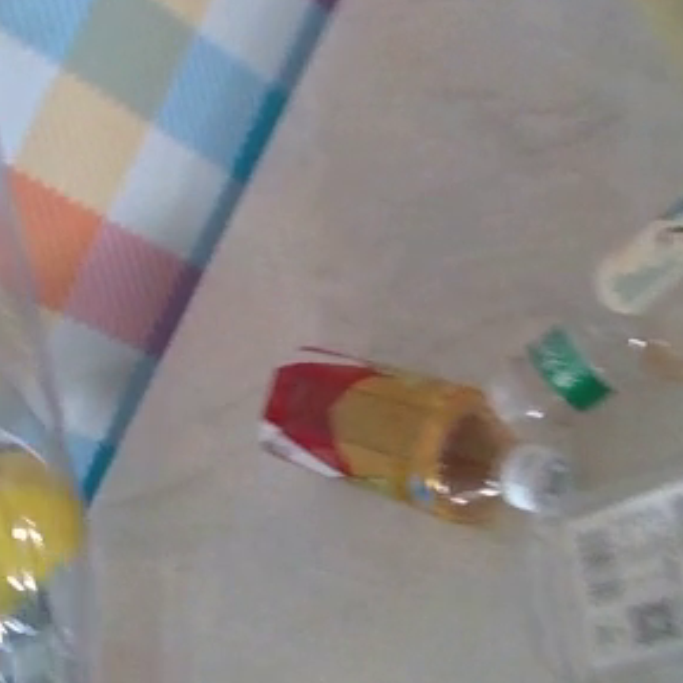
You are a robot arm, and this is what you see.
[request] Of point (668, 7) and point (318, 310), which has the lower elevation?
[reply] Point (318, 310) is lower.
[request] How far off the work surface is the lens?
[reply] The camera is at 38.7 cm.
